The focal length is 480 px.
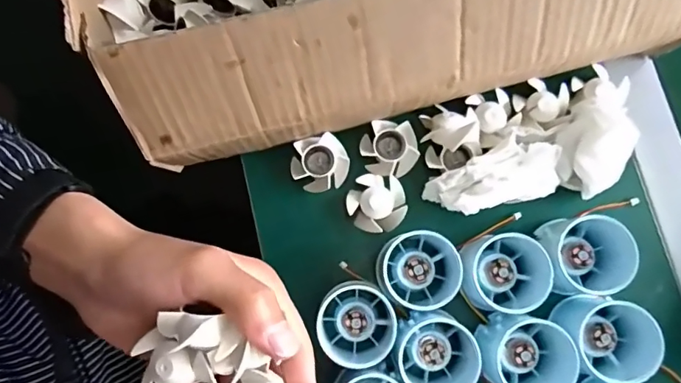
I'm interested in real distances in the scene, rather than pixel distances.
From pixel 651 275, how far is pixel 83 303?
1.261 feet

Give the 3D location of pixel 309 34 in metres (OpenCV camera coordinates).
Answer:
(-0.018, -0.091, 0.278)

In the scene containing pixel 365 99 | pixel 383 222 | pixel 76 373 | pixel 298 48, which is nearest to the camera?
pixel 298 48

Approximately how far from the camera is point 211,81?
0.292 metres

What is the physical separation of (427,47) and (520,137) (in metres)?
0.108

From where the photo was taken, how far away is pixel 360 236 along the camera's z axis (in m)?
0.363

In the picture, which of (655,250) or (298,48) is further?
(655,250)

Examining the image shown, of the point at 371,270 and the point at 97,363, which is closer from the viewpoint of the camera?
the point at 371,270

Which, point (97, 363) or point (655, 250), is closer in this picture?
point (655, 250)

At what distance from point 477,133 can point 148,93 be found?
22.5 cm

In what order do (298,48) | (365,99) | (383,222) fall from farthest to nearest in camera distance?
(383,222) > (365,99) > (298,48)

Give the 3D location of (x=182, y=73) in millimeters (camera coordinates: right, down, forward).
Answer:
(-94, -70, 284)

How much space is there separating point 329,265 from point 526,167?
158 mm

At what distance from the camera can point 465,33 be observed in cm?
29.6

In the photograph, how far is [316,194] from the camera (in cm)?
36.9

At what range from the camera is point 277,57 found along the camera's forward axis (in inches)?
11.31

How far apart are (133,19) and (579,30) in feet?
0.963

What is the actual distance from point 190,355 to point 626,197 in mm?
329

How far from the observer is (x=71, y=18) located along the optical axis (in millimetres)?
275

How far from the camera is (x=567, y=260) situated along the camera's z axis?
33.9cm

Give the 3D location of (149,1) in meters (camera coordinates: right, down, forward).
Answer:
(-0.137, -0.136, 0.344)

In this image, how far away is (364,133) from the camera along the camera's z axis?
377 mm

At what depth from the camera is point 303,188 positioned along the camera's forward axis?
1.218 feet
